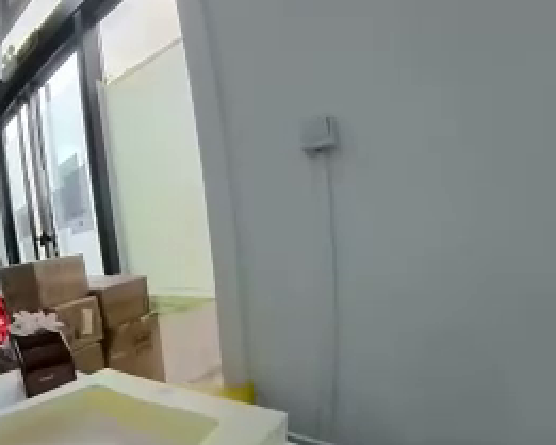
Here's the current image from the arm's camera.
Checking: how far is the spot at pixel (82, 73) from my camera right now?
Looks like 1656mm.
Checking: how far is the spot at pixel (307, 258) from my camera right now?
Looks like 888mm.
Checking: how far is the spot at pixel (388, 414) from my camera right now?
Looks like 779mm.
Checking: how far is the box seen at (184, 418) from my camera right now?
Looks like 303mm.
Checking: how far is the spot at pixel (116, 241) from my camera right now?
Looks like 1645mm.
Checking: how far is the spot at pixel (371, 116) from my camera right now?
Looks like 824mm.
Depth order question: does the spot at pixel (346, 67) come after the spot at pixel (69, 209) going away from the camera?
No
